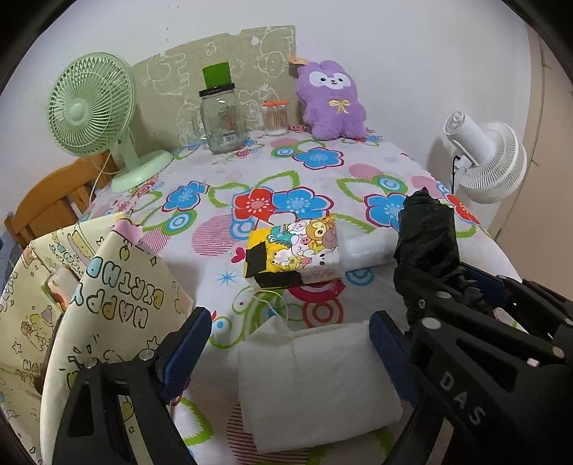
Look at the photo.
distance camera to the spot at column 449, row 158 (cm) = 59.4
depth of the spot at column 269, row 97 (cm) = 44.1
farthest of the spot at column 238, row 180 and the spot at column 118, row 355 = spot at column 238, row 180
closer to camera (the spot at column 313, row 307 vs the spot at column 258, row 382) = spot at column 258, row 382
